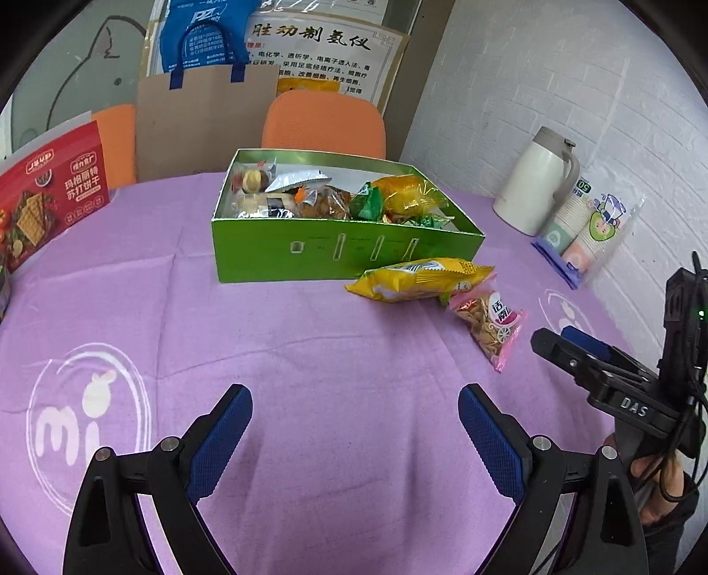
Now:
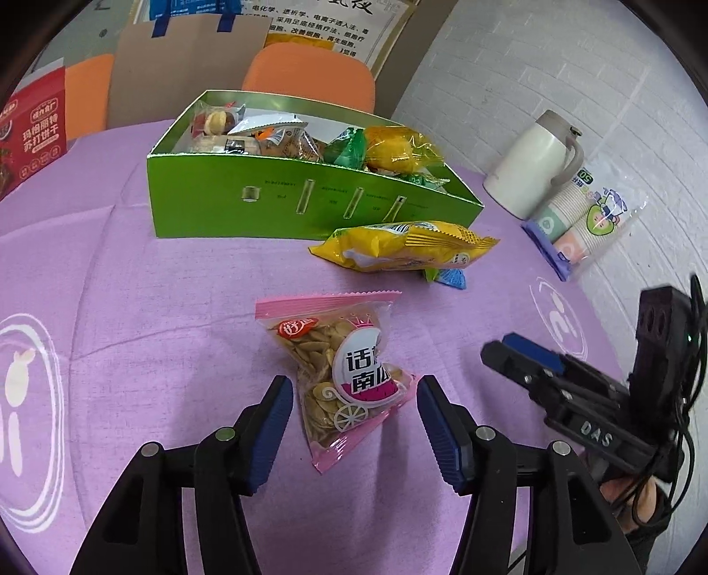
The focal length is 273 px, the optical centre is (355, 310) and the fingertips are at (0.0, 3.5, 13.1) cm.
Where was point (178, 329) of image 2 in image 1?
[249, 352]
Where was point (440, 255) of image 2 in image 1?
[444, 286]
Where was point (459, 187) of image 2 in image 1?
[463, 222]
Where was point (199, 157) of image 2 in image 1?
[254, 221]
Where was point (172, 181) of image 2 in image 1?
[233, 240]
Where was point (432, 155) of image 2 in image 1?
[437, 198]
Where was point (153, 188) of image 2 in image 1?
[218, 246]
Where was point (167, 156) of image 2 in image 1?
[228, 220]
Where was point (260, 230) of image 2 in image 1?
[305, 274]
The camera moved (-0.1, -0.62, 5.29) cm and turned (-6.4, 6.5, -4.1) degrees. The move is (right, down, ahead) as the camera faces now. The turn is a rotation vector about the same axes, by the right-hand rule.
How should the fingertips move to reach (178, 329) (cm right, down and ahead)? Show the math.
Same point in image 1: (249, 352)
Lens distortion: too large to triangulate
Depth by eye ≈ 13.3 cm
Right of the camera ≈ -10.2 cm
Down from the camera ≈ 1.0 cm
From the fingertips = (right, down, depth) - fingertips = (-10.2, 1.0, 13.3) - (0.0, 3.5, 13.1) = (-10.2, -2.5, 0.2) cm
Between the fingers? no
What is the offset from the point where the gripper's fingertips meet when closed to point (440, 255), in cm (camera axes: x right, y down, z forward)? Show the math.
Same point in image 1: (444, 286)
Lens distortion: too large to triangulate
Depth by eye ≈ 14.6 cm
Right of the camera ≈ 4.7 cm
Down from the camera ≈ -3.1 cm
From the fingertips = (right, down, depth) - fingertips = (4.7, -3.1, 14.6) - (0.0, 3.5, 13.1) = (4.7, -6.6, 1.5) cm
Between the fingers? no
